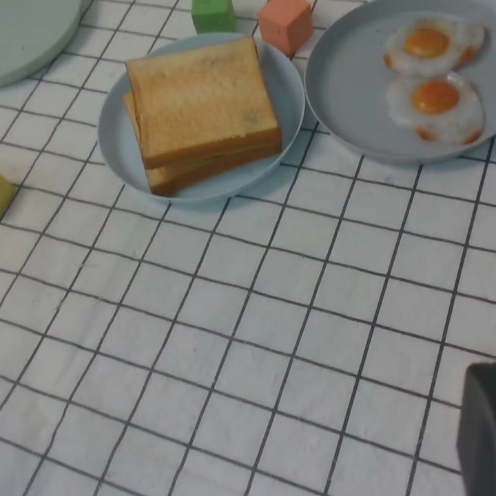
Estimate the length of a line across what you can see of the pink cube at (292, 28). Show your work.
Physical size ≈ 5.0 cm
Edge pixels: (260, 28), (313, 28)
Apparent size = 313 - 260 = 53 px
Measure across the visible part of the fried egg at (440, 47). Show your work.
Physical size ≈ 8.1 cm
Edge pixels: (385, 46), (480, 49)
Apparent size = √((480 - 385)² + (49 - 46)²) = 95 px
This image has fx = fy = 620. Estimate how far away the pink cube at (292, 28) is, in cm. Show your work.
Distance from the camera = focal length · physical size / apparent size = 620 · 5.0 / 53 = 58.5 cm
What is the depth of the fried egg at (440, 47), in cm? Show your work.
Distance from the camera = focal length · physical size / apparent size = 620 · 8.1 / 95 = 52.9 cm
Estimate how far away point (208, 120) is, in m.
0.515
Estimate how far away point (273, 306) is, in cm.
47.4
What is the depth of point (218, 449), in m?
0.429
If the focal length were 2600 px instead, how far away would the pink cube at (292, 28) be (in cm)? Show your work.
Distance from the camera = focal length · physical size / apparent size = 2600 · 5.0 / 53 = 245.3 cm
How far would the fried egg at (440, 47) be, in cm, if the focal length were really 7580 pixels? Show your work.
Distance from the camera = focal length · physical size / apparent size = 7580 · 8.1 / 95 = 646.3 cm
